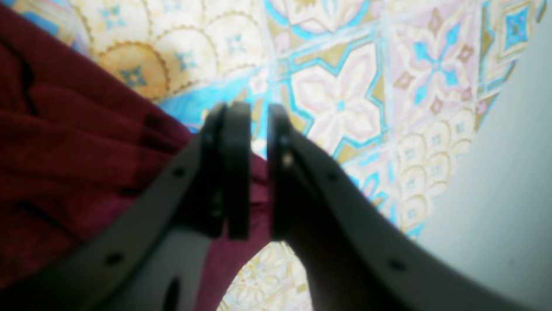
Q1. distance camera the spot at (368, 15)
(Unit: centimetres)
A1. approximately 20.3 cm

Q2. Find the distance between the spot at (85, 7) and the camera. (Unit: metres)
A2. approximately 0.134 m

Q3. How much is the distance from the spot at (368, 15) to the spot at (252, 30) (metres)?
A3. approximately 0.080 m

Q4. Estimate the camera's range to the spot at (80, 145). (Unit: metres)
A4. approximately 0.131 m

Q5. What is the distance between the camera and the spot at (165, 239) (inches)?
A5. approximately 2.5 in

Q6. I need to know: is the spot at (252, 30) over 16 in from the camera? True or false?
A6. false

